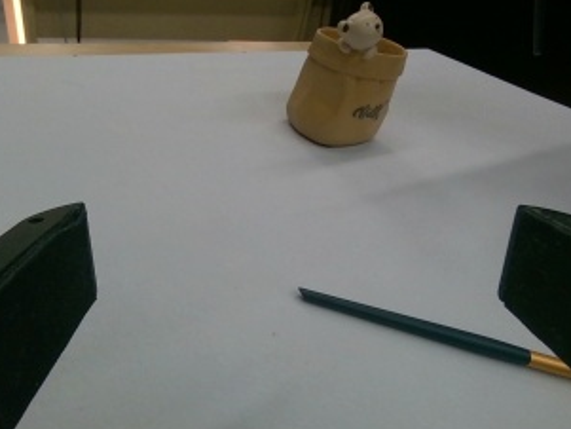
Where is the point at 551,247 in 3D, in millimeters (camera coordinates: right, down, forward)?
(51, 6, 83)

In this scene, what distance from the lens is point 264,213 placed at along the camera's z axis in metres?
0.25

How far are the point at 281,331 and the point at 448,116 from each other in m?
0.38

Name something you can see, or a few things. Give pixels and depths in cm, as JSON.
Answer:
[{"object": "tan cup", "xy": [346, 92], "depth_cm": 31.1}]

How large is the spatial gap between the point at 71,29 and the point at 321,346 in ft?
5.03

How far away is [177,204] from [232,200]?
3.4 cm

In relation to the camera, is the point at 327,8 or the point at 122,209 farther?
the point at 327,8

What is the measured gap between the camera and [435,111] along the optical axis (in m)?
0.48

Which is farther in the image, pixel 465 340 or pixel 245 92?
pixel 245 92

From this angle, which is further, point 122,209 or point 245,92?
point 245,92

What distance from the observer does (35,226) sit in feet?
0.25

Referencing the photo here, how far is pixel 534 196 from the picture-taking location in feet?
1.16

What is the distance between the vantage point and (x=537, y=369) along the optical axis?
0.20m

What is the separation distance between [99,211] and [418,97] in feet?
1.34

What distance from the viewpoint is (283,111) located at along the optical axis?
15.00 inches

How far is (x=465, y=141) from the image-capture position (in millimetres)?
421

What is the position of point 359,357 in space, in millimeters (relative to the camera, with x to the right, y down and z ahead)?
(32, 62, 182)

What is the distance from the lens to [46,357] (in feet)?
0.23
